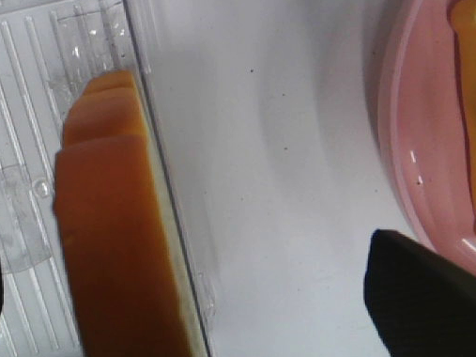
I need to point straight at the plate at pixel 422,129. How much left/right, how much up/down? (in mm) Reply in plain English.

Correction is 107 mm right and 5 mm up.

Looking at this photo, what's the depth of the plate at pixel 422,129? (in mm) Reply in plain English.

Close to 207 mm.

